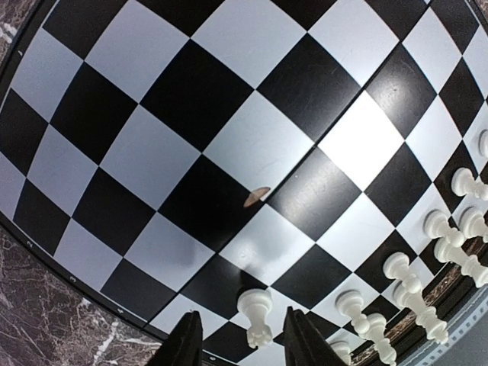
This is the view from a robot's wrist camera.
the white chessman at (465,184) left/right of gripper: right
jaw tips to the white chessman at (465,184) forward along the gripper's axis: 31 mm
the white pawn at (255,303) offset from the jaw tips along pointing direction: 21 mm
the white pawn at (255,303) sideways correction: right by 6 mm
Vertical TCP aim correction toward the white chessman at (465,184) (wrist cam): up
